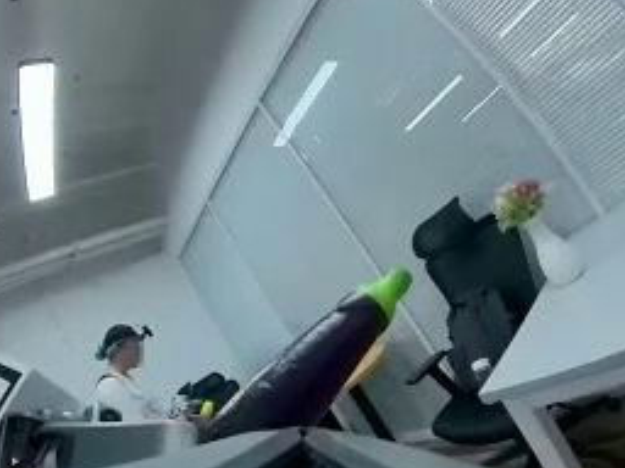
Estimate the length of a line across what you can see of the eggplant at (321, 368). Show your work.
True span ≈ 3.3 cm
Edges: (296, 341), (342, 390)
Apparent span = √((342 - 296)² + (390 - 341)²) = 67 px
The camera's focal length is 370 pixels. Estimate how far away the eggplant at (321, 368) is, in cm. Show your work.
Distance from the camera = focal length · true span / apparent span = 370 · 3.3 / 67 = 18.2 cm
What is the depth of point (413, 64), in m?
1.514
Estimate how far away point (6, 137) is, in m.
2.498
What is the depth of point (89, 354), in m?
3.071
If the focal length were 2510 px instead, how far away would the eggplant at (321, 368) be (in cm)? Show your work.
Distance from the camera = focal length · true span / apparent span = 2510 · 3.3 / 67 = 123.6 cm
